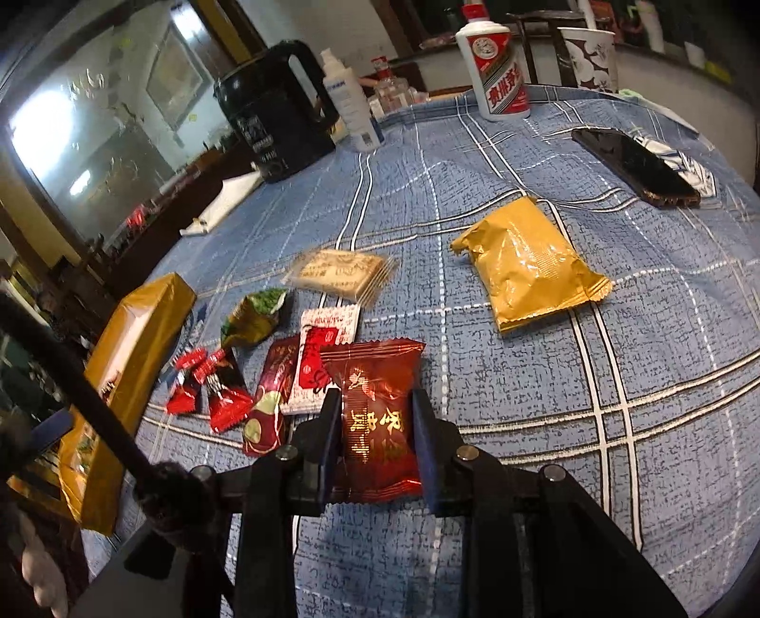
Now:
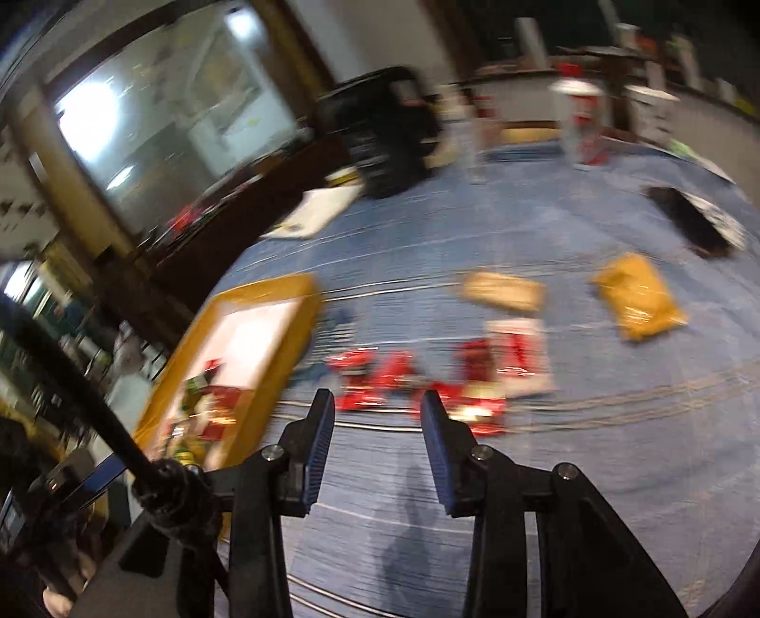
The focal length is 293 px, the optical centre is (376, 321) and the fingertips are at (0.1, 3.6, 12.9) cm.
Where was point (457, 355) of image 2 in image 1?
[268, 355]
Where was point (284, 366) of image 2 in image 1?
[147, 369]
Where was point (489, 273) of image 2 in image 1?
[329, 250]
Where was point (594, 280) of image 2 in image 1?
[460, 242]
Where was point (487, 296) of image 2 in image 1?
[314, 280]
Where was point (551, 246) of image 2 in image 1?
[420, 208]
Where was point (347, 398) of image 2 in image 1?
[175, 402]
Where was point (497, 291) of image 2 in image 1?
[324, 272]
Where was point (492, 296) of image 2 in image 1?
[319, 279]
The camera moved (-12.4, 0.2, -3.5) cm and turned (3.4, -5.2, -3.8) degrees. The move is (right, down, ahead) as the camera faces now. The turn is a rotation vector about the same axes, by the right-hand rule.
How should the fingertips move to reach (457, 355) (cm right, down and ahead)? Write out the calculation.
Match in image 1: (268, 355)
Lens distortion: small
Without the rotation = (268, 355) rotated by (-3.4, 5.2, 3.8) degrees = (294, 365)
Shift in x = 294 - 457 = -163 px
Pixels from centre = 294 - 376 = -82 px
Depth = (focal length × move right - pixels from centre × move ahead) / shift = (293 × (-12.4) - (-82) × (-3.5)) / (-163) = (-3633.2 - 287) / (-163) = -3920.2 / (-163) = 24.1 cm
Right of the camera ≈ 6.8 cm
Down from the camera ≈ 2.9 cm
From the fingertips = (right, down, depth) - fingertips = (6.8, 2.9, 24.1) - (0.1, 3.6, 12.9) = (6.7, -0.7, 11.2) cm
Would closing now pinch that exact spot? no
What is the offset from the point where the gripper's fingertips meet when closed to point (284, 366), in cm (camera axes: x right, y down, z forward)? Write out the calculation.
Match in image 1: (147, 369)
Lens distortion: too large to triangulate
Depth by eye ≈ 27.4 cm
Right of the camera ≈ -9.0 cm
Down from the camera ≈ 4.5 cm
From the fingertips = (right, down, depth) - fingertips = (-9.0, 4.5, 27.4) - (0.1, 3.6, 12.9) = (-9.1, 0.9, 14.5) cm
Would closing now pinch that exact spot? no
